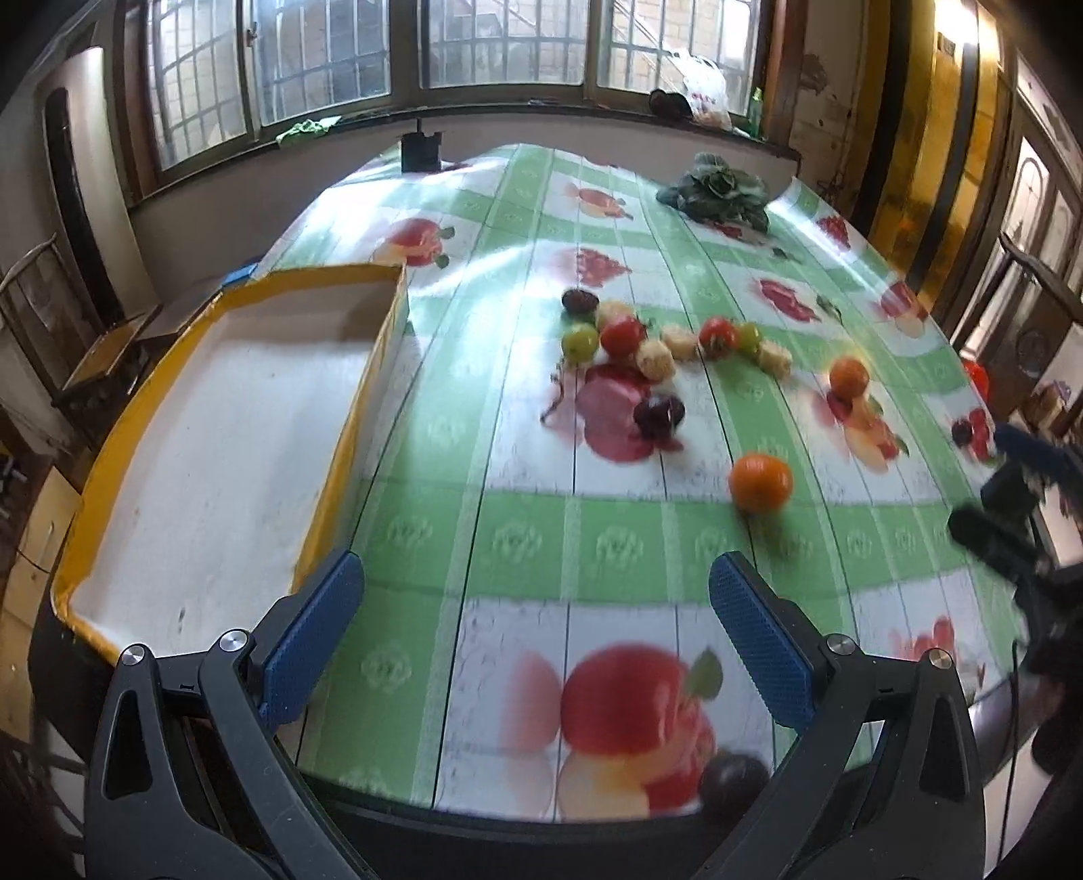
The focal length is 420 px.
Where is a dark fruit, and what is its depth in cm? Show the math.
Position in the image: (656, 413)
Edge pixels: (650, 396), (671, 435)
Size in the image = sqrt((671 - 650)^2 + (435 - 396)^2) = 44 px
Actual size: about 2.5 cm
Distance from the camera = focal length * actual size / size in the image = 420 * 2.5 / 44 = 23.9 cm
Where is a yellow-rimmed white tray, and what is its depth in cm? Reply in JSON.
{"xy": [223, 484], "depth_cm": 19.8}
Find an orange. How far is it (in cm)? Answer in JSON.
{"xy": [761, 480], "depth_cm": 18.5}
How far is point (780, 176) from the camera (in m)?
1.09
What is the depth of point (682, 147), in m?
1.07
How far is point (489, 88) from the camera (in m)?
1.02
